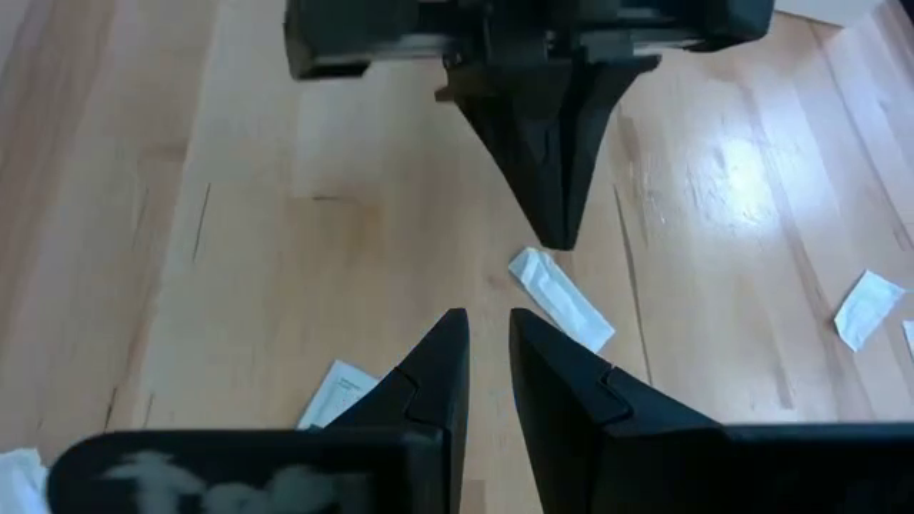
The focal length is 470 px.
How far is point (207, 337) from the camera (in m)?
0.183
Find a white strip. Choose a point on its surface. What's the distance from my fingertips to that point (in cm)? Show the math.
Where the fingertips would meet: at (501, 335), depth ≈ 10.9 cm
White strip: at (534, 269), depth ≈ 23.4 cm
Forward = object depth - fingertip depth = 23.4 - 10.9 = 12.5 cm
Right of the fingertips ≈ 2.9 cm
Down from the fingertips ≈ -1.2 cm
Straight-line distance = √(forward² + right² + down²) = √(12.5² + 2.9² + (-1.2)²) = 12.9 cm
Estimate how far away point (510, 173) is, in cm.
18.8
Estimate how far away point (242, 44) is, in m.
0.236
